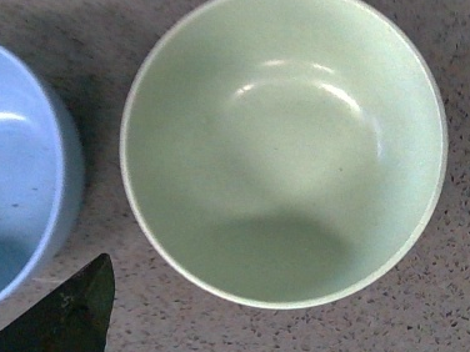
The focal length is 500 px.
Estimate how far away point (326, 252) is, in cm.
23.0
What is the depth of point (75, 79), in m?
0.273
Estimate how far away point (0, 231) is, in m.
0.270
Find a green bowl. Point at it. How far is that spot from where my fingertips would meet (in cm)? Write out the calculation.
Where the fingertips would meet: at (304, 267), depth ≈ 10.0 cm
Green bowl: at (285, 142), depth ≈ 25.2 cm
Forward = object depth - fingertip depth = 25.2 - 10.0 = 15.2 cm
Right of the fingertips ≈ 0.2 cm
Down from the fingertips ≈ -2.9 cm
Straight-line distance = √(forward² + right² + down²) = √(15.2² + 0.2² + (-2.9)²) = 15.5 cm
